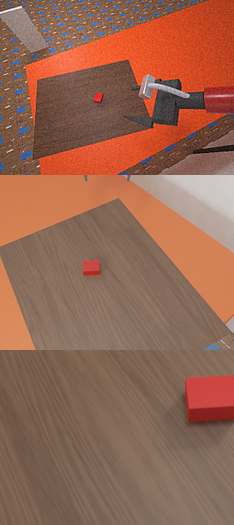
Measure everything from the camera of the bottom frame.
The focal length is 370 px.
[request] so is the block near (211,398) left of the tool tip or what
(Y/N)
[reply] N
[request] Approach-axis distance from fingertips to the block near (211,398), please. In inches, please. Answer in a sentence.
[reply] Along the tool axis, the block near (211,398) sits beyond the tool tip by 8.3in.
